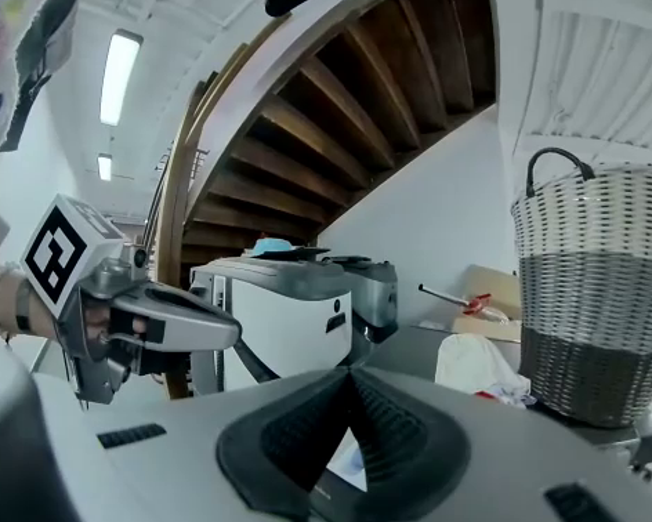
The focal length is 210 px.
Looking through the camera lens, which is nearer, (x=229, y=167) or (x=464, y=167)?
(x=229, y=167)

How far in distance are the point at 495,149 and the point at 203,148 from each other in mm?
2352

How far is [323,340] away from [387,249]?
127.4cm

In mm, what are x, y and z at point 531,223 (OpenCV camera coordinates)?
(399, -77, 289)

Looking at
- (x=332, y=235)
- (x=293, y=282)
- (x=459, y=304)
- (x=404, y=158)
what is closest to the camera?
(x=293, y=282)

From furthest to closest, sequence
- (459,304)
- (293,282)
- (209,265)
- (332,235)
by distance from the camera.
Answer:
(332,235) > (459,304) > (209,265) > (293,282)

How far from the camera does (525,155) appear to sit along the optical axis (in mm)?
1673

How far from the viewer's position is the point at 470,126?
1346 millimetres

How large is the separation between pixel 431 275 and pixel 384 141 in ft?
3.840

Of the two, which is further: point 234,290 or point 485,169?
point 485,169

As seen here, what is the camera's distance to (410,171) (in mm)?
1652

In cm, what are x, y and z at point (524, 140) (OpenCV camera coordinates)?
(210.0, -134.4, 144.8)

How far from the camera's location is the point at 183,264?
1522 millimetres

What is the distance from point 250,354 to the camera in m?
0.641

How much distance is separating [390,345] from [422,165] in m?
1.632

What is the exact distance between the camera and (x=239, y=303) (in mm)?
667

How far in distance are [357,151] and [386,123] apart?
0.986 ft

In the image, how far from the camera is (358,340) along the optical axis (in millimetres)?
1267

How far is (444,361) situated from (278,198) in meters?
1.527

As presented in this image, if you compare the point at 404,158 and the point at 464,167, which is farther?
the point at 404,158

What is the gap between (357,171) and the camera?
1.629 metres

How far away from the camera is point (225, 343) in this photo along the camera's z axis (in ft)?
0.514

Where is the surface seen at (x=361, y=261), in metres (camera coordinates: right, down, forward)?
(0.237, 0.004, 1.376)
